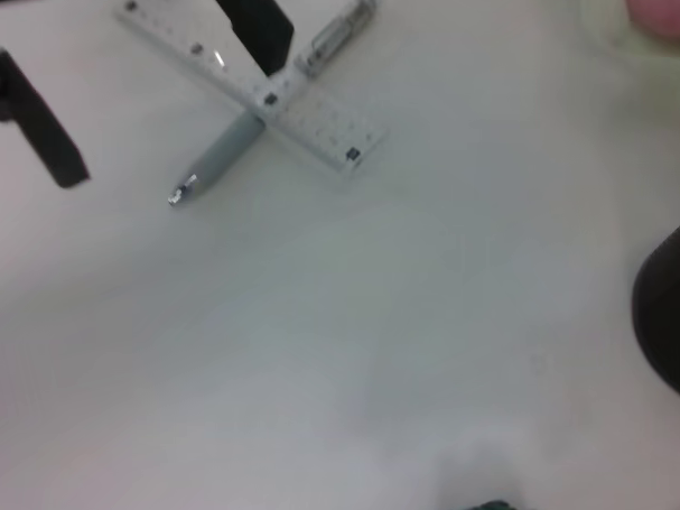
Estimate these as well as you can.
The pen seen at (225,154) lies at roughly 30.4 centimeters from the camera.
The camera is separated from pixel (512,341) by 27.0 centimeters.
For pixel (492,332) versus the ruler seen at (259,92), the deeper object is the ruler seen at (259,92).
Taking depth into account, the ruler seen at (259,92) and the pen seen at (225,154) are 3.5 centimeters apart.
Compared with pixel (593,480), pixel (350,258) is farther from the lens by 3.9 centimeters.
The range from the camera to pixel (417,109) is 31.3 centimeters.
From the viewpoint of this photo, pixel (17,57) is 33.9 centimeters away.
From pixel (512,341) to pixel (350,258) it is 7.5 centimeters.
